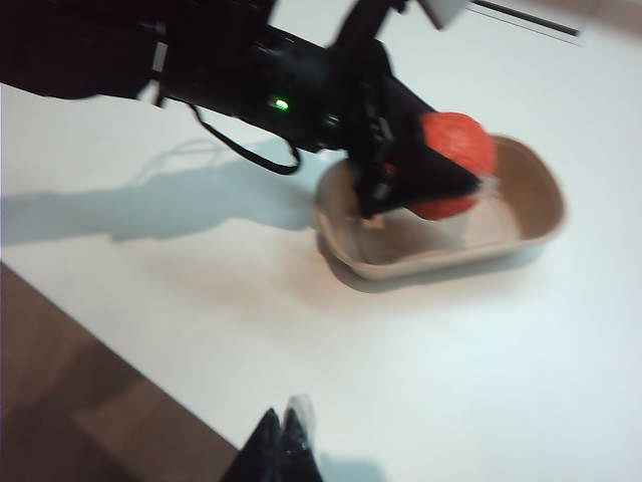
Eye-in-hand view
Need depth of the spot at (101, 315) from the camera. Close to 36.1 centimetres.
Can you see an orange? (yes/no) yes
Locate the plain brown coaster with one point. There isn't a plain brown coaster in this view.
